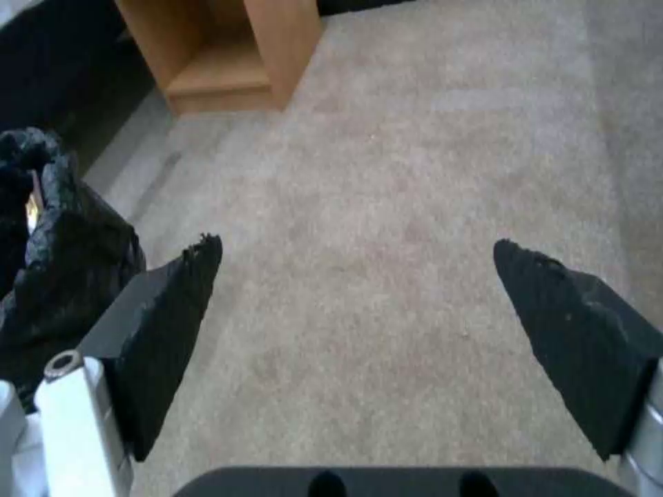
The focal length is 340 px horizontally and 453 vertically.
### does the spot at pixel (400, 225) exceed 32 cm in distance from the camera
yes

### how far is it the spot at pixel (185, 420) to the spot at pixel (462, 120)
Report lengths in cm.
About 64.6 cm apart.

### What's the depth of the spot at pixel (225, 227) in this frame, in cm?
71.7 cm or so.

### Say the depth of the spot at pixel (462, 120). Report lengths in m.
It's roughly 0.676 m from the lens.

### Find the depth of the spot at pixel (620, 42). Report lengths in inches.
25.8 in, roughly.

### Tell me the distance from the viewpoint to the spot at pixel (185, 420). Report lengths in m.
Looks like 0.517 m.

